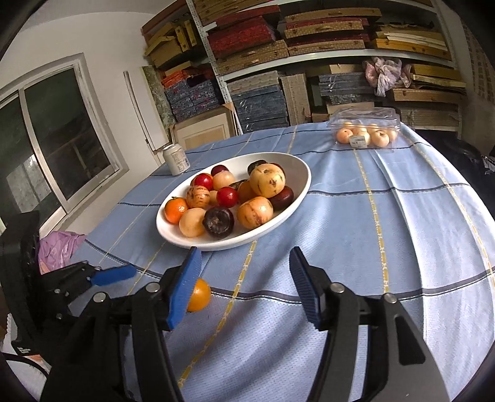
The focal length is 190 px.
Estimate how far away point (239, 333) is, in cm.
14.3
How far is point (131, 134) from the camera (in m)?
1.289
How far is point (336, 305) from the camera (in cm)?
6.4
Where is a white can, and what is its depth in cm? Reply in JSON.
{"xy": [175, 160], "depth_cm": 52.4}
